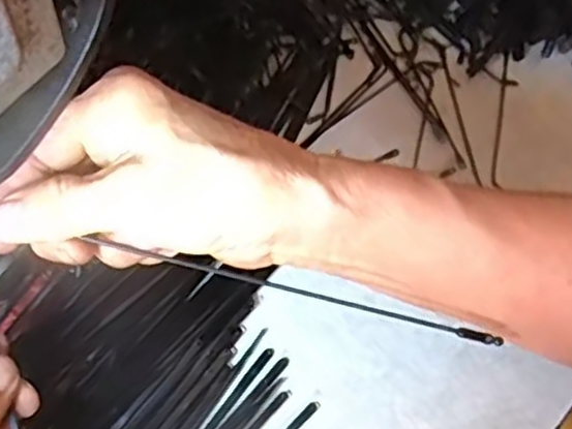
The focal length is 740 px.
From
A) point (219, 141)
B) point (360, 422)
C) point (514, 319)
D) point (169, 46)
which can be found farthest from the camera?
point (169, 46)

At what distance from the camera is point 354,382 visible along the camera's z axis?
0.32 metres

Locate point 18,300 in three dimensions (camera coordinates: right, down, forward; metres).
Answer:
(-0.118, 0.038, 0.313)

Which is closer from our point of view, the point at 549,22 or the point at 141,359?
the point at 141,359

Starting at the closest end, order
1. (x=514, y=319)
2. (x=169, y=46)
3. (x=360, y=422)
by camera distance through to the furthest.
(x=514, y=319) → (x=360, y=422) → (x=169, y=46)

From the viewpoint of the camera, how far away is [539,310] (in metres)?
0.28

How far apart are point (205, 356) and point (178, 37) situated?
15.8 centimetres

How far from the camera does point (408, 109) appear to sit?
38.1 cm

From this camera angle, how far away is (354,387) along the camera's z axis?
0.32 metres

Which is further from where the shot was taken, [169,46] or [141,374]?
[169,46]

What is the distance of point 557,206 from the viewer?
0.28 m

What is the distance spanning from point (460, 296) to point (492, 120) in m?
0.14

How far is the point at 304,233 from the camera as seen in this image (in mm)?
255

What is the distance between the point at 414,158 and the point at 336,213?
13.4cm

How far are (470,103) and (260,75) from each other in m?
0.10

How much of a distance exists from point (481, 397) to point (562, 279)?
7.6cm

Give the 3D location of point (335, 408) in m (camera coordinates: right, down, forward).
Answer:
(0.021, 0.084, 0.314)

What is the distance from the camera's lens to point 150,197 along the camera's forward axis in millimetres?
244

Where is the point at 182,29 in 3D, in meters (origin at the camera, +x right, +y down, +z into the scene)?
(-0.051, -0.089, 0.369)

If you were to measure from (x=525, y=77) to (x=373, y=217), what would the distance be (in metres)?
0.18

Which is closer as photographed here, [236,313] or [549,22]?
[236,313]

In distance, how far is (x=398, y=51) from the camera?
1.293ft

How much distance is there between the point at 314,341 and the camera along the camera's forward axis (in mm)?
325
